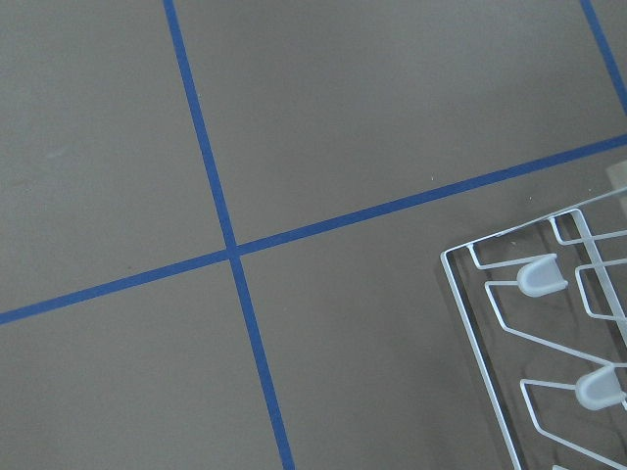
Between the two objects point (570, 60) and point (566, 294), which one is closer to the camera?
point (566, 294)

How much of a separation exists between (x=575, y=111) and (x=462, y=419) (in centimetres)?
30.9

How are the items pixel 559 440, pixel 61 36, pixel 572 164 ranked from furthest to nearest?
pixel 61 36, pixel 572 164, pixel 559 440

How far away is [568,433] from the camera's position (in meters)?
0.396

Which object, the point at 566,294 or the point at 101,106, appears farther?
the point at 101,106

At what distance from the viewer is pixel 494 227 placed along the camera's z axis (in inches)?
16.69

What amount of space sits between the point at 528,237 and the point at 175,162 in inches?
13.41

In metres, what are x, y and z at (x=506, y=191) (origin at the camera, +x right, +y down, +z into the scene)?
(0.181, -0.043, 0.428)

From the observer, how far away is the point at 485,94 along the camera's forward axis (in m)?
0.441

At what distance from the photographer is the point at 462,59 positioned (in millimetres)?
446

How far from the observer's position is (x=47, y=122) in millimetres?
451

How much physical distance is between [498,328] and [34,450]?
17.10 inches

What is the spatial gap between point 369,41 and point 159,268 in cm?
30.2

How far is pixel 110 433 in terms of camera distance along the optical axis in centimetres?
41.0

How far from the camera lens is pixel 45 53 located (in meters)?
0.461

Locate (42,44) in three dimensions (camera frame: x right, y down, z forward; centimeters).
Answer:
(-27.7, -19.7, 46.3)

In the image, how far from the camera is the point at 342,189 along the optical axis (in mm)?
433

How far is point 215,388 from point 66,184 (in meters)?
0.244

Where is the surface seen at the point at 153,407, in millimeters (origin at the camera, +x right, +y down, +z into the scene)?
(-145, 155, 412)

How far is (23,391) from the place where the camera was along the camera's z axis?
1.370ft

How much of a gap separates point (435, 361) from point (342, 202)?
16.9 centimetres

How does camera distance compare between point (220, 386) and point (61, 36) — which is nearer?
point (220, 386)

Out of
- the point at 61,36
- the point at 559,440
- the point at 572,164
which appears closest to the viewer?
the point at 559,440
